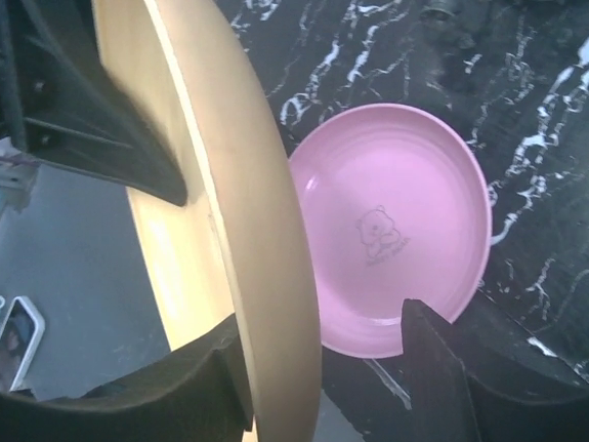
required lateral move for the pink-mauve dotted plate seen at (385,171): right
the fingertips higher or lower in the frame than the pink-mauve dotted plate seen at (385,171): lower
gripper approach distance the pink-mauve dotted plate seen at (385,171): 0.20m
